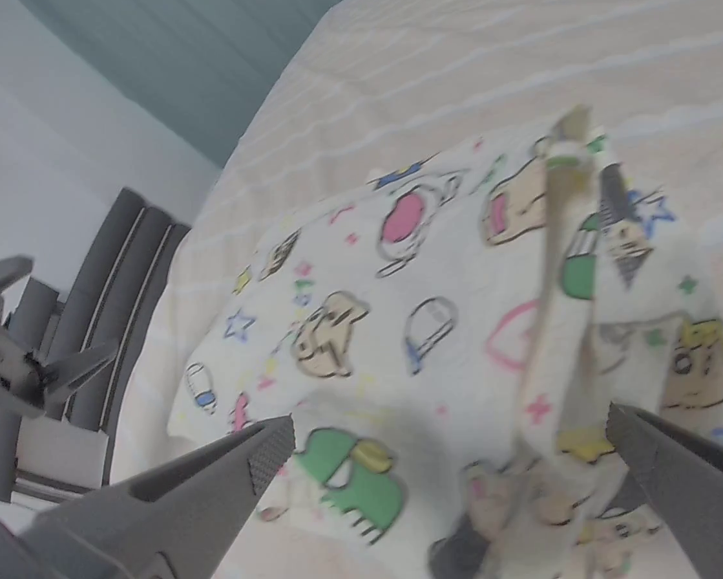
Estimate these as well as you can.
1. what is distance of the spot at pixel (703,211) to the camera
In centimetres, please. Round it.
10 cm from the camera.
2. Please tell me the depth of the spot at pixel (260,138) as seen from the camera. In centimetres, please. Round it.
Roughly 61 cm from the viewpoint.
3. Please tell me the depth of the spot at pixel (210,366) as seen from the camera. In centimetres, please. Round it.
That's 24 cm.
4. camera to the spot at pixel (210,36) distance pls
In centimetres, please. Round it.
Maybe 131 cm.
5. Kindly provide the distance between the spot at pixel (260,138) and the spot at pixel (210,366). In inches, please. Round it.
About 20 in apart.
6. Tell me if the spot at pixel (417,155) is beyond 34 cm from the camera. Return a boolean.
False
